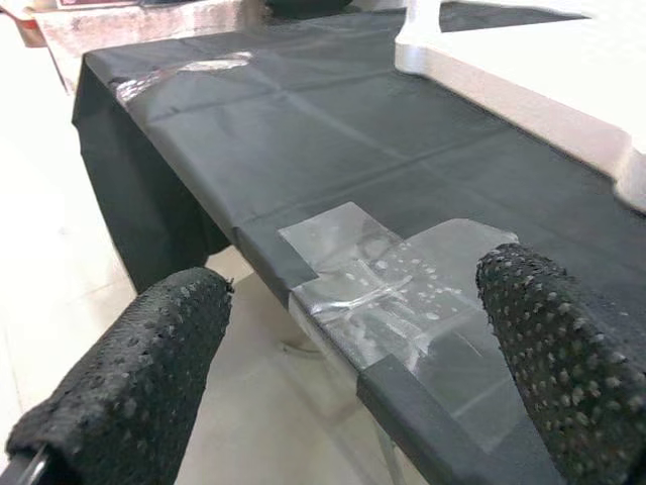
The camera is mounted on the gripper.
Let me know the depth of the spot at pixel (241, 99). Measure in inches. Reply in plain English. Looking through the camera, the spot at pixel (241, 99) is about 14.7 inches away.
is the spot at pixel (309, 38) closer than 10 inches to the camera
Write 1 for yes and 0 for no. 0
Estimate how far from the lens the spot at pixel (242, 179) is. Measure in inches. Reply in plain English. The distance between the lens and the spot at pixel (242, 179) is 10.0 inches.
I'm wondering how far the spot at pixel (411, 302) is from the spot at pixel (242, 179). Measure in inches. Reply in plain English. The estimated distance from the spot at pixel (411, 302) to the spot at pixel (242, 179) is 5.4 inches.
What distance is the spot at pixel (128, 320) from the camera at (inches)? Reply in plain English. Judging by eye, the spot at pixel (128, 320) is 2.8 inches from the camera.
How far is the spot at pixel (241, 99) located from the spot at pixel (110, 21) (inches)? Reply in plain English. The distance of the spot at pixel (241, 99) from the spot at pixel (110, 21) is about 31.6 inches.
camera distance: the spot at pixel (367, 40) less than the spot at pixel (110, 21)? Write 1 for yes and 0 for no. 1
What distance is the spot at pixel (411, 302) from the camera at (inches)? Reply in plain English. The range from the camera to the spot at pixel (411, 302) is 6.6 inches.
